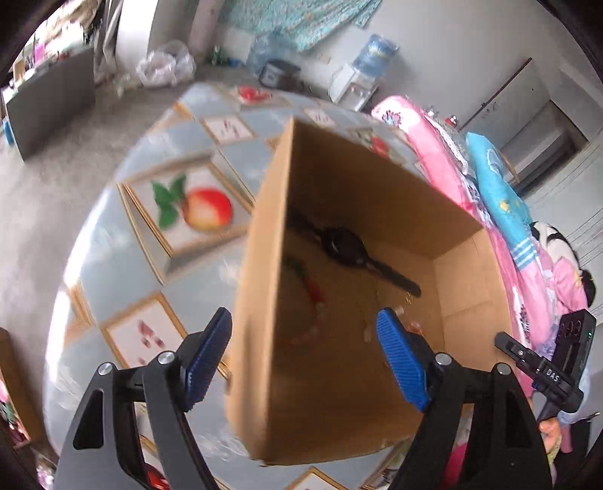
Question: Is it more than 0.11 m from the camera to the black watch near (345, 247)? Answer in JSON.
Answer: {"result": true}

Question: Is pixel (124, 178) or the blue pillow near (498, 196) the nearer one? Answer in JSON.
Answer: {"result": "pixel (124, 178)"}

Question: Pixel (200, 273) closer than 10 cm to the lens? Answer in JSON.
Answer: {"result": false}

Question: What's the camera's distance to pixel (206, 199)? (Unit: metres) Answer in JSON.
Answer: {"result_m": 0.220}

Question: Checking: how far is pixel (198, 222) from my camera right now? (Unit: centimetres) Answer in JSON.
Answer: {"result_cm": 20.6}

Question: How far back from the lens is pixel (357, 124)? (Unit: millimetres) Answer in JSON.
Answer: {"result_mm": 461}

